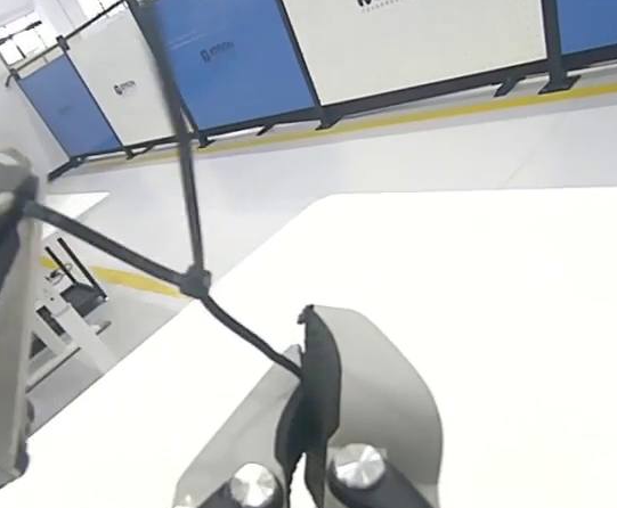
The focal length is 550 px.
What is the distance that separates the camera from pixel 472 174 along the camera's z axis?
79.42 inches

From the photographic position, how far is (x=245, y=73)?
11.248 ft

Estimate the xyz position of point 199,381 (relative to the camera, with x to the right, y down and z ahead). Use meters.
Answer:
(-0.099, 0.122, 0.469)

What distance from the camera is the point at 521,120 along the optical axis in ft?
7.272

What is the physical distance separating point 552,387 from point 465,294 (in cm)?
12.8

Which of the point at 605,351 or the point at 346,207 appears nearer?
the point at 605,351

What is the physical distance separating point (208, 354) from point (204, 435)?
0.365ft

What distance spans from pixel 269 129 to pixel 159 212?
1025 mm

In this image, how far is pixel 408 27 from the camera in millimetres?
2680

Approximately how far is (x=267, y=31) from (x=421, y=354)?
3082 mm

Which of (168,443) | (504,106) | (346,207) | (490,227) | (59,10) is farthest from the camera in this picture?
(59,10)

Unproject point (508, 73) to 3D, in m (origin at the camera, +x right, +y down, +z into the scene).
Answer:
(0.922, -0.782, 2.522)

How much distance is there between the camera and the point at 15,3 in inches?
208.67

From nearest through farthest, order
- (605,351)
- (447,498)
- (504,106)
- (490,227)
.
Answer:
(447,498) → (605,351) → (490,227) → (504,106)

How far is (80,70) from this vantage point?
4.257 m

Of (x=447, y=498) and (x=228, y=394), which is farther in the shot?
(x=228, y=394)

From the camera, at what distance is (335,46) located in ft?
9.720

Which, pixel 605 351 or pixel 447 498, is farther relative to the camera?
pixel 605 351

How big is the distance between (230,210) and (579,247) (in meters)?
2.327

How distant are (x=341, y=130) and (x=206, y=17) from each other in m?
1.128

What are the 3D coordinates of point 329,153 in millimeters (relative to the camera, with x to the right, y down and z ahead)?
(126, -477, 2769)

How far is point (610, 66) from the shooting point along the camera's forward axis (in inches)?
90.94

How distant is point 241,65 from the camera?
11.231 feet
